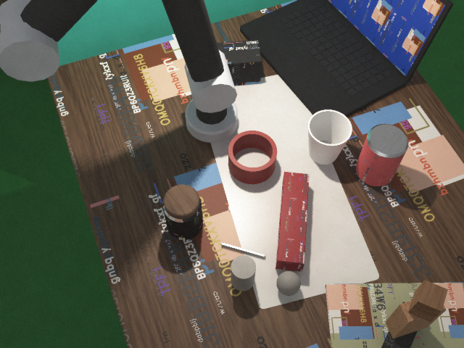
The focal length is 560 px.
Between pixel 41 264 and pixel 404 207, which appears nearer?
pixel 404 207

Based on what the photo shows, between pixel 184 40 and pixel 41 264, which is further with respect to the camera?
pixel 41 264

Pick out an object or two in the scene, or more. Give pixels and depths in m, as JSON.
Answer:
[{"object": "laptop", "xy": [346, 47], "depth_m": 1.247}, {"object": "box", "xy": [293, 222], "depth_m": 0.995}]

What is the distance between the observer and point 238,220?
3.407ft

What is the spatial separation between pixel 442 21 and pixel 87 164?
737mm

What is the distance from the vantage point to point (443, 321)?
93.4 centimetres

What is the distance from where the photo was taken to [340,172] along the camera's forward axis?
109.4 centimetres

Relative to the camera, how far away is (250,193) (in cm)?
106.8

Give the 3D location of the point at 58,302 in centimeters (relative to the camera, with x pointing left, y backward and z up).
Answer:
(56.1, -181.7, -41.6)

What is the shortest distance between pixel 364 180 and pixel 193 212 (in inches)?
13.69

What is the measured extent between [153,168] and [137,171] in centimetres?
3.1

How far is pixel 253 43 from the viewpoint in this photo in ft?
3.836

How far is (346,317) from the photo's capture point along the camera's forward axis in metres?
0.936

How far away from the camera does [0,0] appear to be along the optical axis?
198.3cm

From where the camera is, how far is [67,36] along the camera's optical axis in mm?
1313

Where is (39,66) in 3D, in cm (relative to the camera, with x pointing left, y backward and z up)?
(27.1, -79.2, 15.2)

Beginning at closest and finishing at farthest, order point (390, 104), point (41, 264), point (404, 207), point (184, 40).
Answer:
point (184, 40) < point (404, 207) < point (390, 104) < point (41, 264)

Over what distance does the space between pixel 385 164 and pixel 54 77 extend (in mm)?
714
